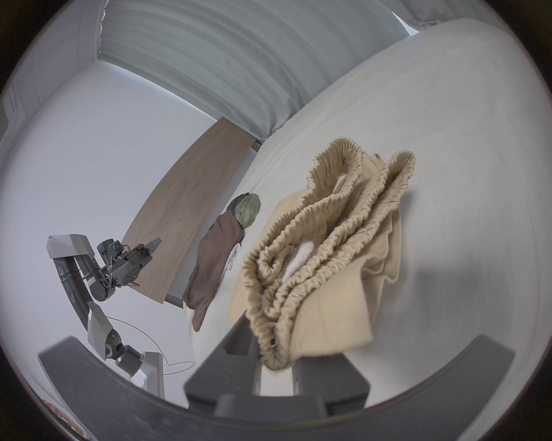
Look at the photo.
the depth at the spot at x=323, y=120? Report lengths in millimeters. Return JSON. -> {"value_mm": 427}
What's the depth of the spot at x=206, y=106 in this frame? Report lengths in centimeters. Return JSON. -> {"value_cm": 106.9}
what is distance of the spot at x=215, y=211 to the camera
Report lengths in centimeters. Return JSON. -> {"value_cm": 101.7}
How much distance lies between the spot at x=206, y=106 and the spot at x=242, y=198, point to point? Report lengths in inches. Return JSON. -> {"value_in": 46.7}
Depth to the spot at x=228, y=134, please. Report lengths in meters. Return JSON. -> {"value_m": 1.168}
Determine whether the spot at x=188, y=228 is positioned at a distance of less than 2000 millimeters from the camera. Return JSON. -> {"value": true}
